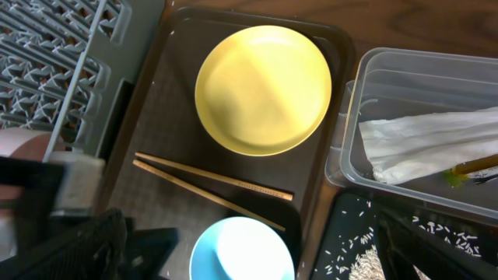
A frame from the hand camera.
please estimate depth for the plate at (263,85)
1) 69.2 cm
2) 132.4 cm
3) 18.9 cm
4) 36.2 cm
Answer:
4)
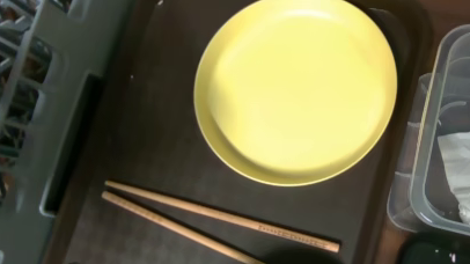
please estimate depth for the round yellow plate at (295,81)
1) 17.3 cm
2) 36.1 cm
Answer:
2)
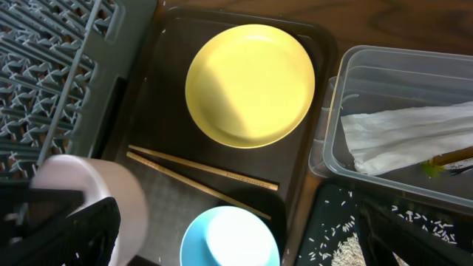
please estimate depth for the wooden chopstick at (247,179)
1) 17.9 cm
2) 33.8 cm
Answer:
2)
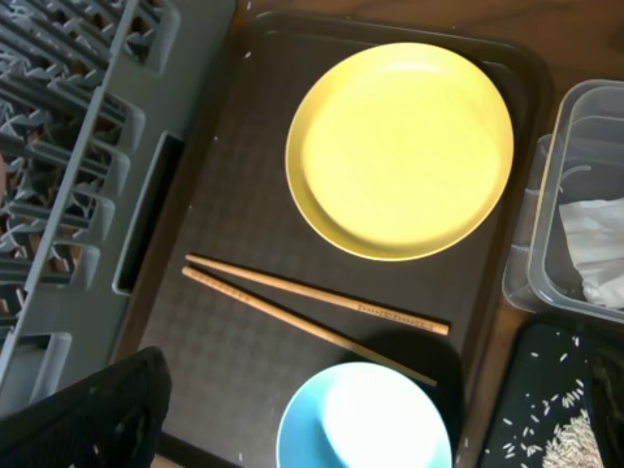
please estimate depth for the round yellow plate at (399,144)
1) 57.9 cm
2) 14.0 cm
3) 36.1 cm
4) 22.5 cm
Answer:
3)
